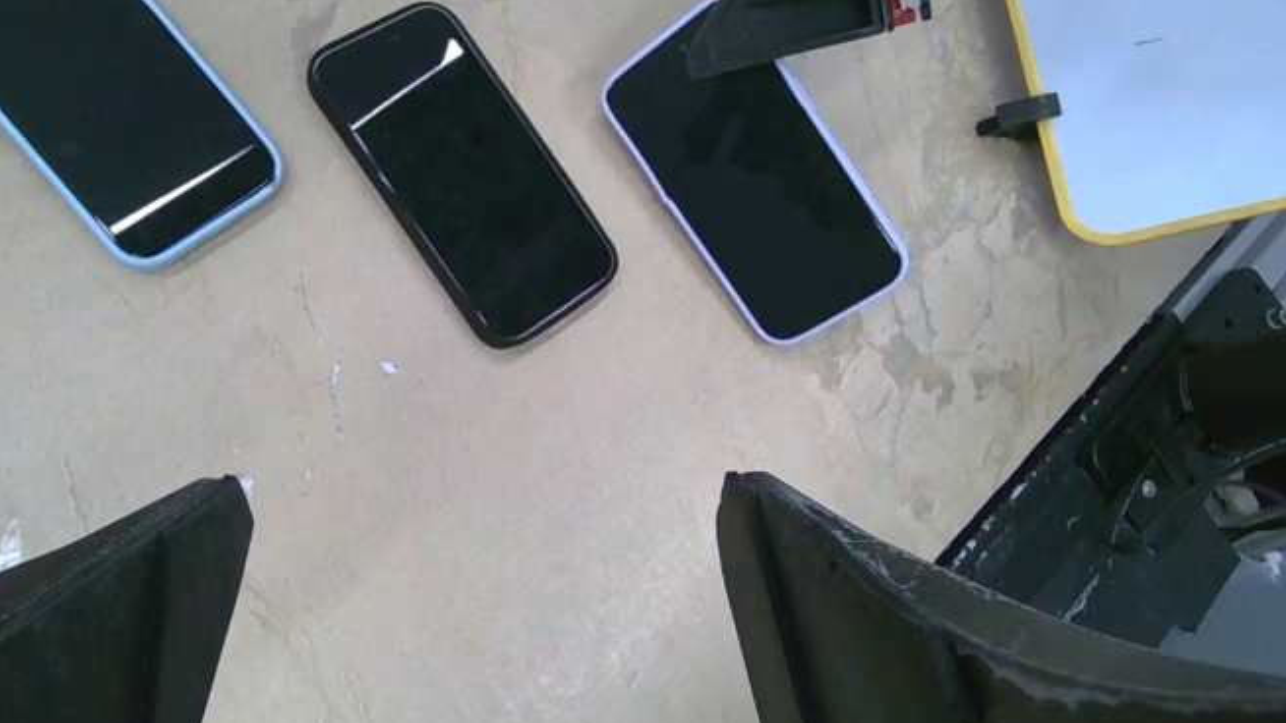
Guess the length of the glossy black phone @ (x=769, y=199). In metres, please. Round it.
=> 0.15
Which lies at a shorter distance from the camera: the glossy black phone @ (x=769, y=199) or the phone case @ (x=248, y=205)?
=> phone case
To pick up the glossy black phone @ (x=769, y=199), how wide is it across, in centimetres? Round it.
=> 7
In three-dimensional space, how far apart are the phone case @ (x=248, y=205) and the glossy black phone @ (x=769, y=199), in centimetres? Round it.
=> 23
